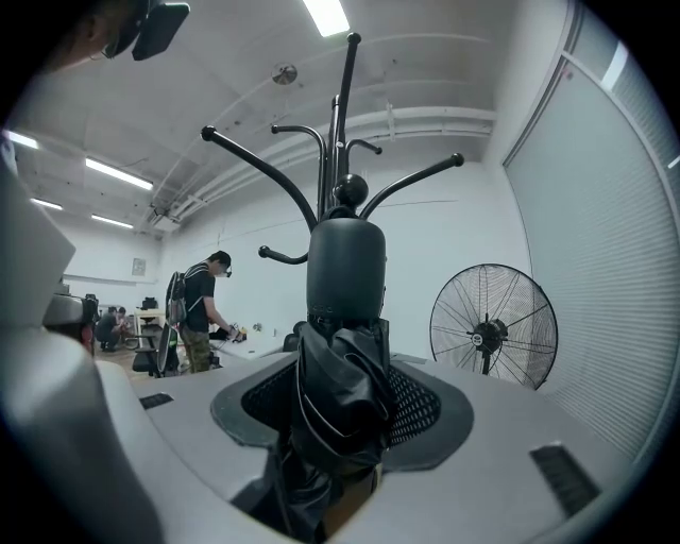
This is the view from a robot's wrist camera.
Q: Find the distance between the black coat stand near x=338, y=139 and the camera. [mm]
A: 206 mm.
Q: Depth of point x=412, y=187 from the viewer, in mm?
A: 1395 mm.
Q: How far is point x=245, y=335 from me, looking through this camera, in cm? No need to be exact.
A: 158 cm.
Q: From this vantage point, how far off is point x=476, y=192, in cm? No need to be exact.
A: 117 cm.
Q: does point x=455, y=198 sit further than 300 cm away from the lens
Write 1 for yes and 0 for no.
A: 0
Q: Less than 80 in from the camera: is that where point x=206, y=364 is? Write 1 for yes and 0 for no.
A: 1
